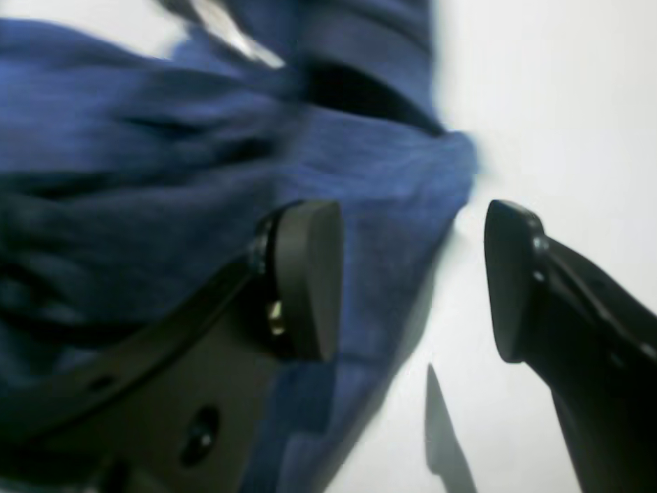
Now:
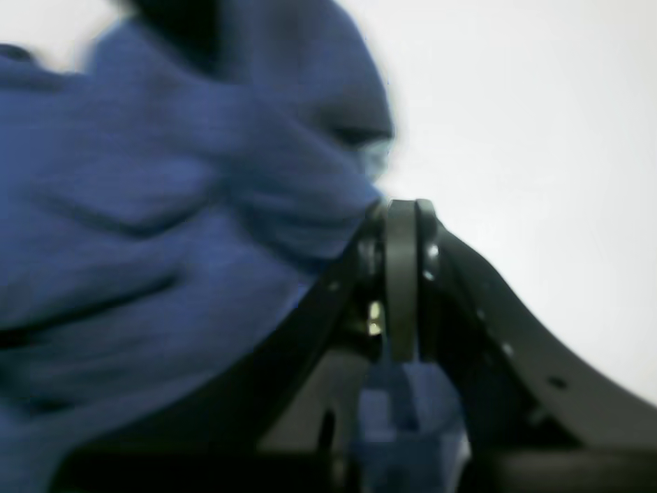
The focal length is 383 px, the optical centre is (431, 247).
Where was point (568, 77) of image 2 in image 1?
[494, 23]
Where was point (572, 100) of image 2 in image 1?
[500, 36]
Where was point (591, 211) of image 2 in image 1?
[532, 99]
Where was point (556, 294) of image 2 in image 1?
[517, 151]
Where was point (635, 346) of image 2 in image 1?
[589, 180]
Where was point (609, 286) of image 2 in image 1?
[558, 144]
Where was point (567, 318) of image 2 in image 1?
[530, 165]
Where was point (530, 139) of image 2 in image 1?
[475, 59]
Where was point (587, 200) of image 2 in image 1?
[526, 93]
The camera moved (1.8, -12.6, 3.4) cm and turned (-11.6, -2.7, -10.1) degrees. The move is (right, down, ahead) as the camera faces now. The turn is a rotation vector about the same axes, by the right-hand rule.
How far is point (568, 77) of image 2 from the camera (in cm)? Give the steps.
In image 1: (494, 23)
Lens distortion: small
With the camera's turn undone = (494, 23) rotated by (11.6, 2.7, 10.1) degrees = (577, -80)
Parallax in y = -80 - 77 = -157 px
Pixels from centre = -80 - 247 = -327 px
Depth = (focal length · move down - pixels from centre · move ahead) / parallax = (383 · (-12.6) - (-327) · 3.4) / (-157) = (-4825.8 - (-1111.8)) / (-157) = -3714 / (-157) = 23.7 cm
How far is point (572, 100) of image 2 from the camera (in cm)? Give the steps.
In image 1: (500, 36)
Lens distortion: small
With the camera's turn undone = (500, 36) rotated by (11.6, 2.7, 10.1) degrees = (580, -62)
Parallax in y = -62 - 100 = -162 px
Pixels from centre = -62 - 247 = -309 px
Depth = (focal length · move down - pixels from centre · move ahead) / parallax = (383 · (-12.6) - (-309) · 3.4) / (-162) = (-4825.8 - (-1050.6)) / (-162) = -3775.2 / (-162) = 23.3 cm
